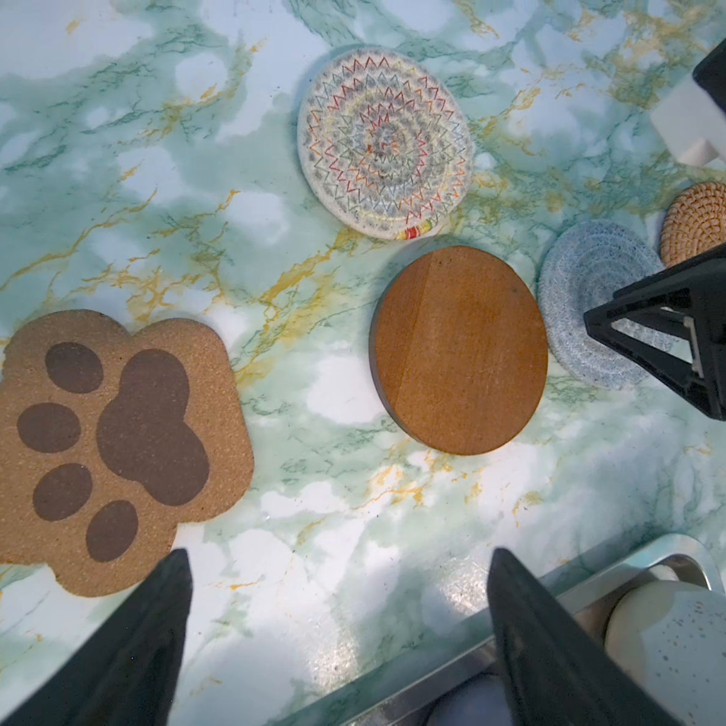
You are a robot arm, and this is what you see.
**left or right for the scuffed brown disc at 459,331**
right

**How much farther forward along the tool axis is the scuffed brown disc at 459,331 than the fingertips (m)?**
0.145 m

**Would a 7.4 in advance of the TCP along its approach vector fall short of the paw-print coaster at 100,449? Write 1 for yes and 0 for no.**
0

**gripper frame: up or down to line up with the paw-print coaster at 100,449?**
down

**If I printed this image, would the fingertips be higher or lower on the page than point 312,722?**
higher

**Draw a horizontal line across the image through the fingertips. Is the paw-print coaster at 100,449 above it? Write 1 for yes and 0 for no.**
1

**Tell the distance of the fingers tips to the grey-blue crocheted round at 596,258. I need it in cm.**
26.1 cm

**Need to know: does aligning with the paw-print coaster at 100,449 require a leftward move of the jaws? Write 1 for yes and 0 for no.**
1

